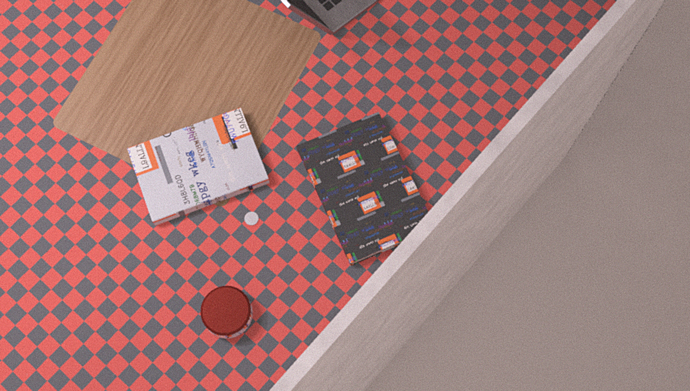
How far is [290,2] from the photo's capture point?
1.495m

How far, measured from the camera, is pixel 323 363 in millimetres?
1186

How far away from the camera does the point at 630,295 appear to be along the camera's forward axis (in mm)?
2317

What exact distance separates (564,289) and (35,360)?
1.368 m

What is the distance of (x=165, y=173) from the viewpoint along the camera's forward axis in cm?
158.0

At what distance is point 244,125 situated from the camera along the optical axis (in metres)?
1.609

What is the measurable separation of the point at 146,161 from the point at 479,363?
1.085 metres

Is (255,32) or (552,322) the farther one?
(552,322)

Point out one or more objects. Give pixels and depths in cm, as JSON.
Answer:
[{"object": "can", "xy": [226, 312], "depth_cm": 148.9}]

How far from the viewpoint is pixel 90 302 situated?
5.023 feet

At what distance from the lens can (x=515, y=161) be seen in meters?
1.440

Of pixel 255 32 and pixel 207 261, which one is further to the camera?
pixel 255 32

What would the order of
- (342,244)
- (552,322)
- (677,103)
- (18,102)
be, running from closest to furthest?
(342,244), (18,102), (552,322), (677,103)

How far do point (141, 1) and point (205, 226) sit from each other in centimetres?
47.5

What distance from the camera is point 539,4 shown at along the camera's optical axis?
67.49 inches

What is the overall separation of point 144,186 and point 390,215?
0.436 metres

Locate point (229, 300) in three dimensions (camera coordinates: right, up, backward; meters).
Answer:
(-0.195, -0.176, -1.496)

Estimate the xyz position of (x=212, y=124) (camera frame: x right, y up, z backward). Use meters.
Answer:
(-0.239, 0.129, -1.610)
